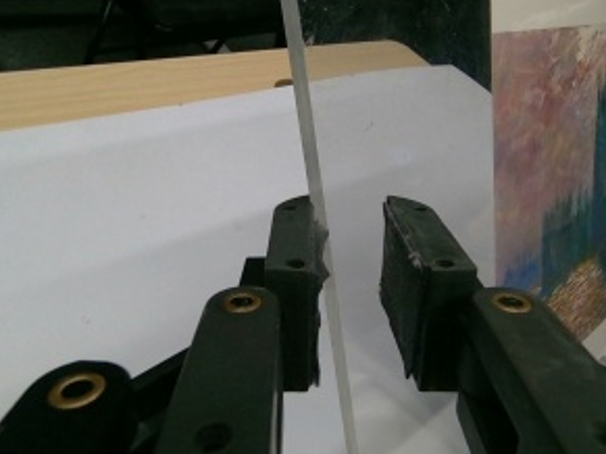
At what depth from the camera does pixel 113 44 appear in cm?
131.0

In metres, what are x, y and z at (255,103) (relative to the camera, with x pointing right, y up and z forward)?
(-0.044, 0.116, 0.429)

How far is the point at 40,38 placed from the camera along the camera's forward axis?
1.481 m

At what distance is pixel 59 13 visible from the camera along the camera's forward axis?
160.0 cm

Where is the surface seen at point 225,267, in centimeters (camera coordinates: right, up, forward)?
(-5.0, -2.7, 29.8)

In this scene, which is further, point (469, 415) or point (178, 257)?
point (178, 257)

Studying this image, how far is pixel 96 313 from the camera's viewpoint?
25.6 centimetres

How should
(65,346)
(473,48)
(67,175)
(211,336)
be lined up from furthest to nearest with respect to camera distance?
(67,175)
(65,346)
(473,48)
(211,336)

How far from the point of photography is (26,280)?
258 mm

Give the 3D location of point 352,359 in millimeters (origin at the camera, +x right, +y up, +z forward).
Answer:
(13, -33, 112)

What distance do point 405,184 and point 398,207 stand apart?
12 mm

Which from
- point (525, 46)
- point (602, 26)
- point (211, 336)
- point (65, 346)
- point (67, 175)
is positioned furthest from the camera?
point (67, 175)

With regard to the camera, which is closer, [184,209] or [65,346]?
[65,346]

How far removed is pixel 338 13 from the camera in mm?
94

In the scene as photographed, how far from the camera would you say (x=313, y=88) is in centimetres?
9.3

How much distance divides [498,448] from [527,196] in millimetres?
122

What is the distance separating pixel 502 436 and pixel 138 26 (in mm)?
1120

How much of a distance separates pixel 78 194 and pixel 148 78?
188 mm

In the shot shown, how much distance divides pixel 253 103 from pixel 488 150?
12.42 inches

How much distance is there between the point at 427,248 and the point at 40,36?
1.756 m

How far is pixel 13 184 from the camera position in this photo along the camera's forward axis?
299mm

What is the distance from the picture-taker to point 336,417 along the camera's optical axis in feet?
0.819

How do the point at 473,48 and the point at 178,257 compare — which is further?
the point at 178,257
